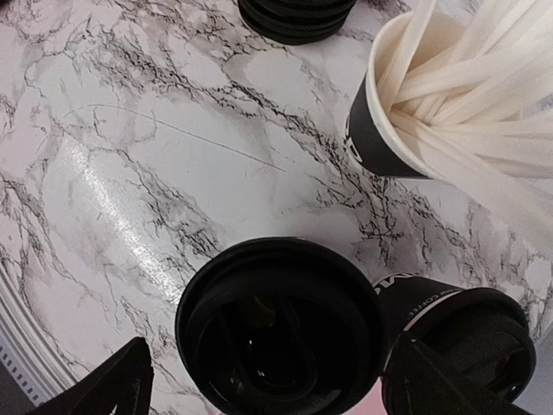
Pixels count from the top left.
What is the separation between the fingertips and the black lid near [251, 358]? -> It's 0.009 meters.
